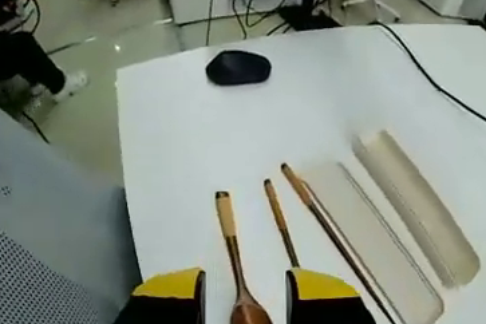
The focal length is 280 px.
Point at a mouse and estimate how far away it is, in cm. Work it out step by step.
Location: (238, 68)
Edge pixels: (205, 68), (271, 68)
Span in the image = 271 - 205 = 66 px
Physical span ≈ 10.2 cm
Depth = focal length × physical span / span in the image = 280 × 10.2 / 66 = 43.3 cm
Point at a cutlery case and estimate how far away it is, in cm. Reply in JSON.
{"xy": [376, 241], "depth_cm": 27.9}
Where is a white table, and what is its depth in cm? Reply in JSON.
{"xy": [200, 121], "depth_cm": 38.3}
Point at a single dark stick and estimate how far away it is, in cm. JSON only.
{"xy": [280, 221], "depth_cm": 29.5}
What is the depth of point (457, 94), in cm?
44.4
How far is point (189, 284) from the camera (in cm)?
9.2
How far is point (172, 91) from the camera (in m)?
0.42
